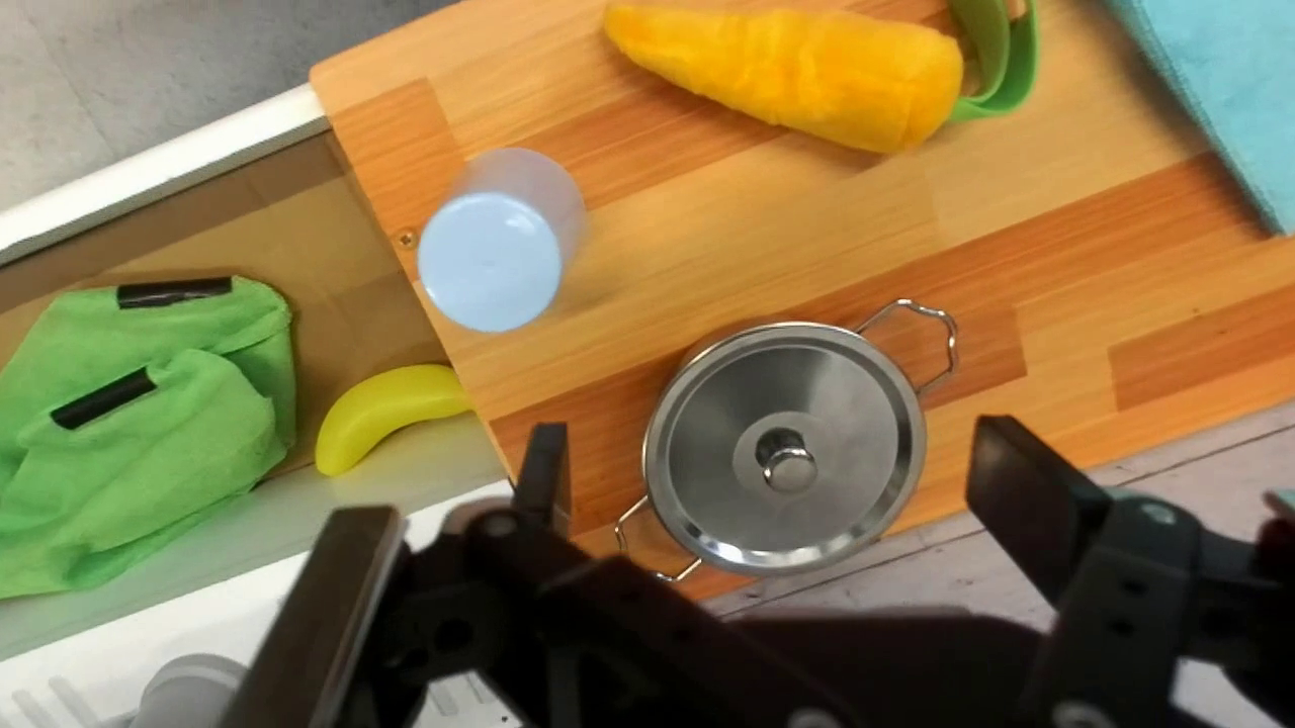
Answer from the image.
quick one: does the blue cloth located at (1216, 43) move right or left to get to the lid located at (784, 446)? left
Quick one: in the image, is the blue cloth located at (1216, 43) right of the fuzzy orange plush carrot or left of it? right
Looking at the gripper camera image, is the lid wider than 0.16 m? no
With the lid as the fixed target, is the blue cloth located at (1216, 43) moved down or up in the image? down
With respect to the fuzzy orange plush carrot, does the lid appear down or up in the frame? down
